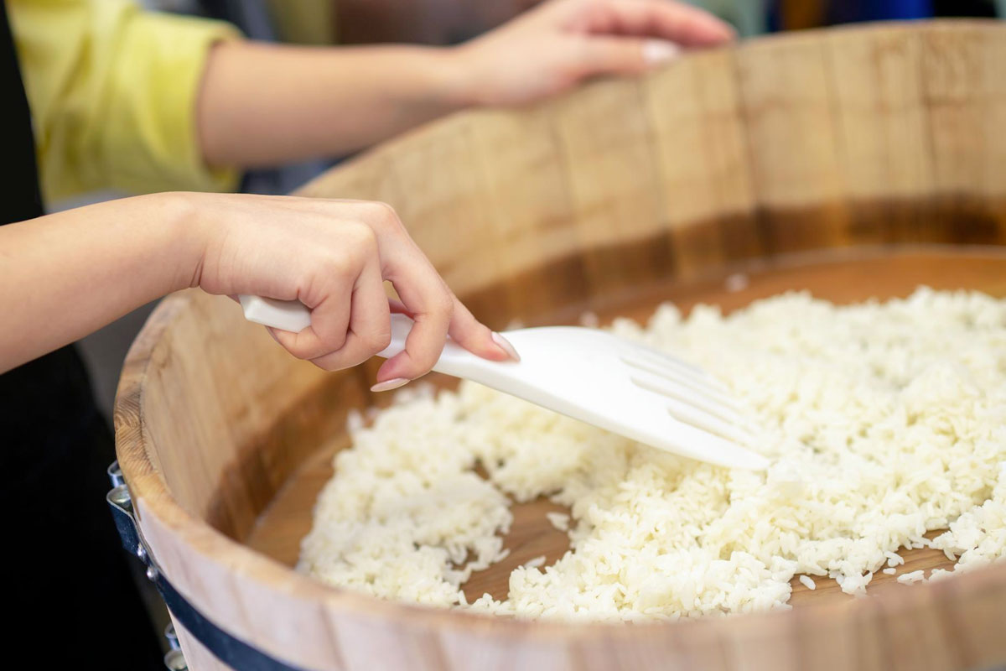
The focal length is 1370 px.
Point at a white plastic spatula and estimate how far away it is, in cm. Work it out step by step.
Location: (587, 384)
Edges: (245, 296), (748, 424)
Size in pixels = √((748 − 245)² + (424 − 296)²) = 519 px
Physical size ≈ 27.0 cm
Depth = focal length × physical size / size in pixels = 1370 × 27.0 / 519 = 71.3 cm
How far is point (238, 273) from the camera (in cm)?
61.8
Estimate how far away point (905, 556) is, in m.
0.67
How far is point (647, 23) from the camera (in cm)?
101.8
